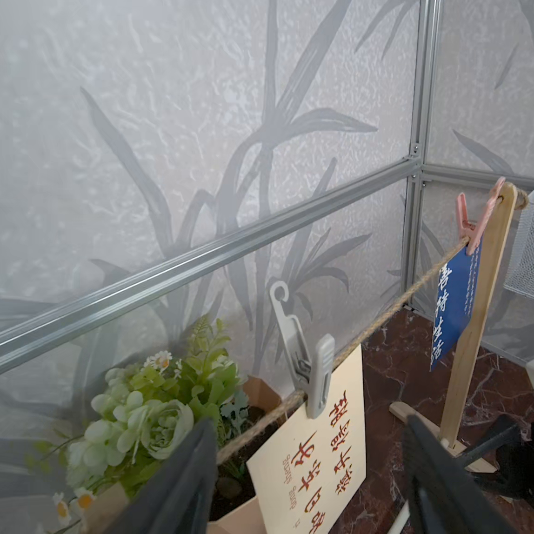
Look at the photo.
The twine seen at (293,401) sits 17.6 centimetres from the camera.
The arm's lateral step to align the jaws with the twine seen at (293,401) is 0.9 centimetres left.
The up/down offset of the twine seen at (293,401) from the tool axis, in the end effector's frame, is 6.1 centimetres down.
